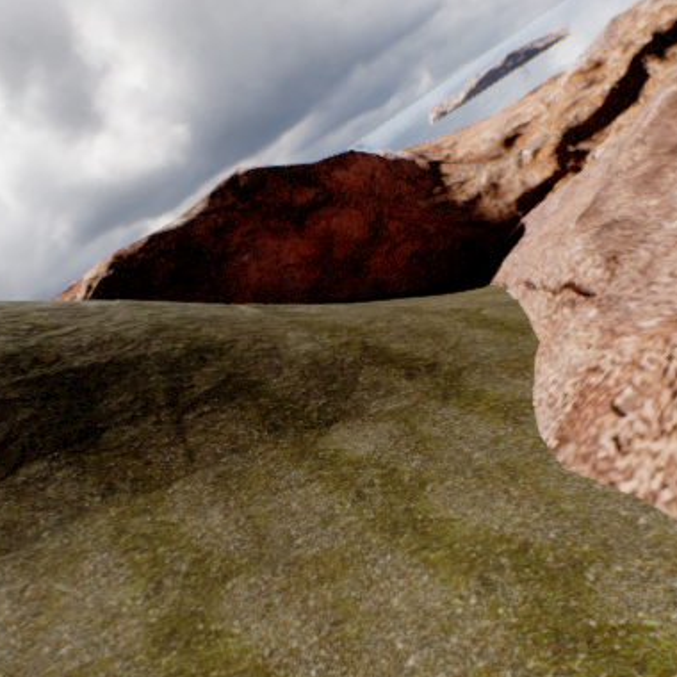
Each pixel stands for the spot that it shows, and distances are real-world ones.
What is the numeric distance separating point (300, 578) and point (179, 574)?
186 cm

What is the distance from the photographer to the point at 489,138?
143 feet

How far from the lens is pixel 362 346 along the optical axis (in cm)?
1385

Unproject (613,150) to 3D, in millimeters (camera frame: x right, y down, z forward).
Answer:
(11700, -7788, 25423)

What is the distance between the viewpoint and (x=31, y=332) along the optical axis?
1489cm

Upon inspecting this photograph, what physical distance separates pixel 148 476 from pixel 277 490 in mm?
2603

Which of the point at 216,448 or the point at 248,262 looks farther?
the point at 248,262

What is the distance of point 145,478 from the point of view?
10.1m

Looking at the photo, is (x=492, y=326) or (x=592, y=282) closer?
(x=592, y=282)

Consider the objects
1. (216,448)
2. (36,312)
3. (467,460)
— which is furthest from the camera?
(36,312)

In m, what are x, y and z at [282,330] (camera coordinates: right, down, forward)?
(-1.47, -0.14, 15.23)

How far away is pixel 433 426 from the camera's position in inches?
403

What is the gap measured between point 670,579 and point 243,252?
22.5 metres

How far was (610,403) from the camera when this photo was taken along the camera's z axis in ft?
26.5

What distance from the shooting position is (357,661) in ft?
17.2

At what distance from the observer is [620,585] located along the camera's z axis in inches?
208

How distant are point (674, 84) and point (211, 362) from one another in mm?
19495

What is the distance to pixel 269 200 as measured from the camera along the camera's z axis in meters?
27.6

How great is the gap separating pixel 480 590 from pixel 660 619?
1.74 m

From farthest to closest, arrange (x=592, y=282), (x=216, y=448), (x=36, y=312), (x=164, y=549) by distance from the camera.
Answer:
1. (x=36, y=312)
2. (x=592, y=282)
3. (x=216, y=448)
4. (x=164, y=549)

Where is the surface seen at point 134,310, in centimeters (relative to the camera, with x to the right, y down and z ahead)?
(-584, -70, 1674)

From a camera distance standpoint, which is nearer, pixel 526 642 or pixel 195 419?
pixel 526 642

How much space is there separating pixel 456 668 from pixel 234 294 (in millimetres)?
21014
